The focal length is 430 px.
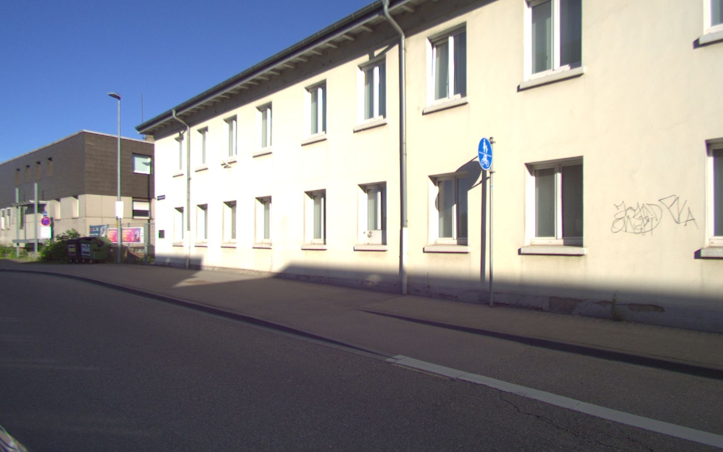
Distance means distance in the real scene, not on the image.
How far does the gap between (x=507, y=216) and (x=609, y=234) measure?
1.76 m

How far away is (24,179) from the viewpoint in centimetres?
3213

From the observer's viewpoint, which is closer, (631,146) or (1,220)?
(631,146)

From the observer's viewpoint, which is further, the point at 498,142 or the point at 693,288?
the point at 498,142

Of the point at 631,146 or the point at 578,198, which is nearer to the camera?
the point at 631,146

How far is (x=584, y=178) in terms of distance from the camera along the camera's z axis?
7.73 meters

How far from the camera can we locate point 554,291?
7.63m

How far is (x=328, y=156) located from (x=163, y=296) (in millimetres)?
5486

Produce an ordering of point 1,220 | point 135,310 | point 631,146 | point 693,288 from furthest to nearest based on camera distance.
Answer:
1. point 1,220
2. point 135,310
3. point 631,146
4. point 693,288

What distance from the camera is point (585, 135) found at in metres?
7.32

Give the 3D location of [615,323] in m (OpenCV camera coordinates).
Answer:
(4.04, 1.52, 6.79)

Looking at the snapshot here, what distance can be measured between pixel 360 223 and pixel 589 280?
5.58 meters

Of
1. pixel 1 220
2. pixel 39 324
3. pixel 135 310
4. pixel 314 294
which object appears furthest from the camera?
pixel 1 220

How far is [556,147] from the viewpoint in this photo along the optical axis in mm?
7667

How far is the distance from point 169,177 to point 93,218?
32.6ft

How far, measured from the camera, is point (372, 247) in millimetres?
10571

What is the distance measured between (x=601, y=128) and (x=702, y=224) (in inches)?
80.5

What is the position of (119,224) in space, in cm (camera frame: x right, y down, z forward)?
(-1283, -8, 2243)

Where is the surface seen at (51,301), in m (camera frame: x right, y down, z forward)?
(-7.71, 1.83, 10.49)

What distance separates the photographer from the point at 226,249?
15.5 meters

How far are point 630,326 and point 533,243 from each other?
2130 millimetres

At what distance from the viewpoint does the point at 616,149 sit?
6989 mm

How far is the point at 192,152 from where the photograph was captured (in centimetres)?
1770
